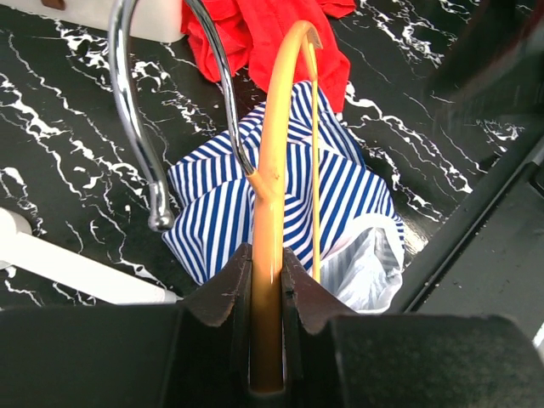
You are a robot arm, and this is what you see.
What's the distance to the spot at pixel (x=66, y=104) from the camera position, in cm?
36.9cm
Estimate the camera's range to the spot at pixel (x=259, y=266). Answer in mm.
114mm
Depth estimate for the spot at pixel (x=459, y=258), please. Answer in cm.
38.6cm
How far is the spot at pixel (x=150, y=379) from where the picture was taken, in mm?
33mm
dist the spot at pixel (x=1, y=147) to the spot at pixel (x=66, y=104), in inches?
3.1in
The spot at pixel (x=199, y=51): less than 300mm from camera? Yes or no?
no
